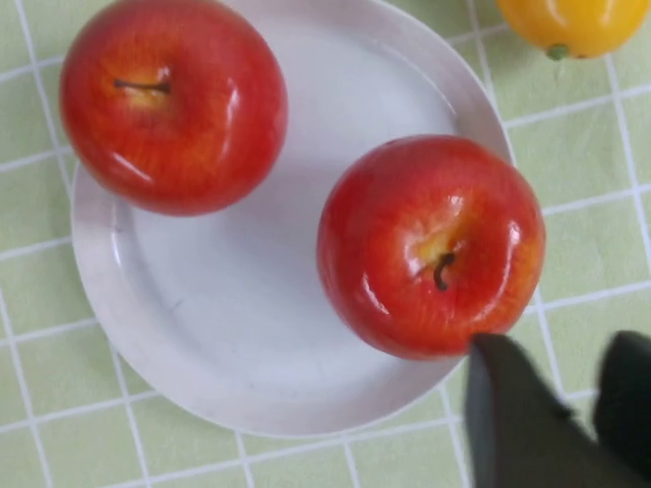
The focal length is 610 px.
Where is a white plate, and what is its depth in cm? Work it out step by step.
Pixel: (255, 336)
Opposite edges: (155, 388), (458, 55)
Size in the image = √((458 - 155)² + (388 - 55)²) = 450 px
Real size ≈ 18.7 cm
Depth = focal length × real size / size in the image = 610 × 18.7 / 450 = 25.3 cm
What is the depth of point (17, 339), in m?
0.297
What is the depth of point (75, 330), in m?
0.293
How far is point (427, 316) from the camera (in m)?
0.192
